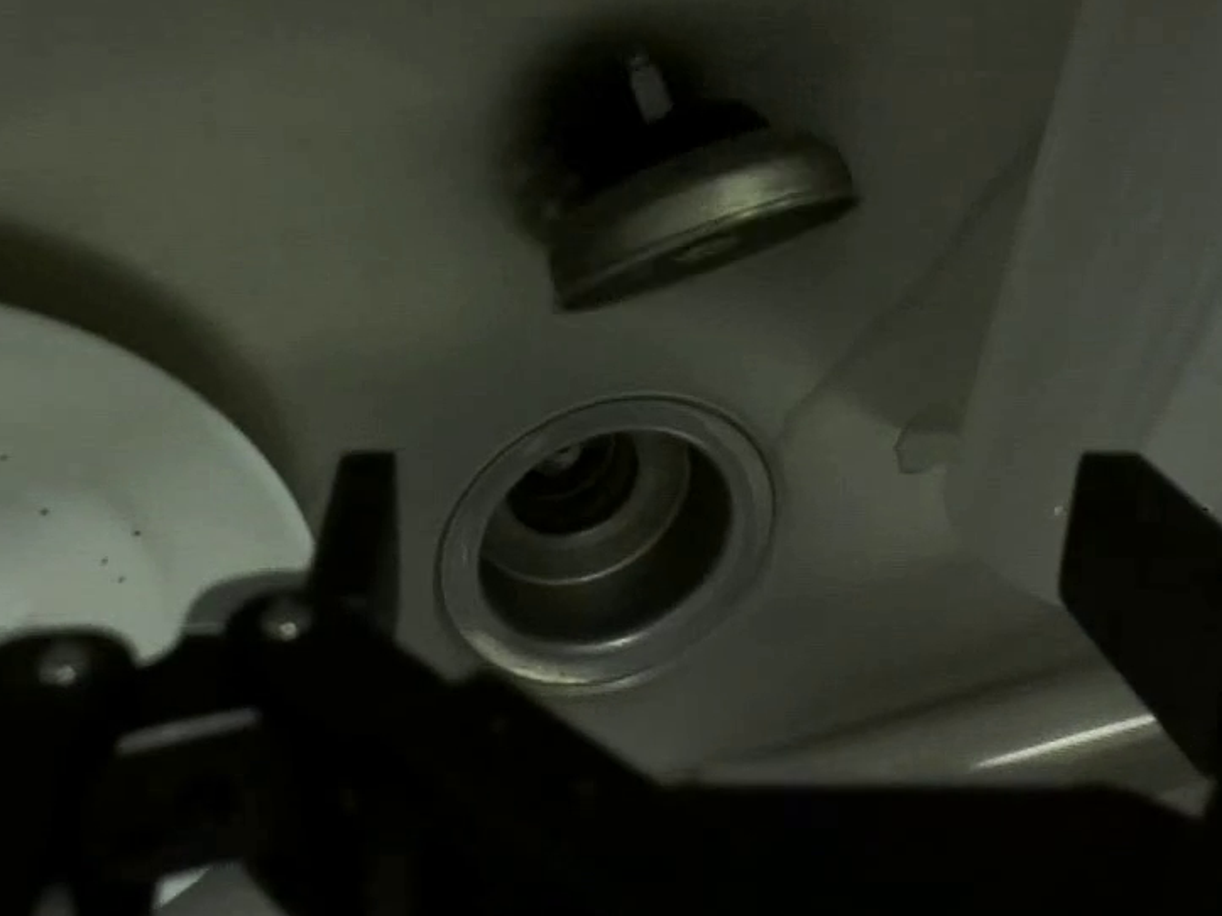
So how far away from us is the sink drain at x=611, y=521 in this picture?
About 40.6 cm.

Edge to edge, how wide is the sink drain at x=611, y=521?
About 11.2 cm.

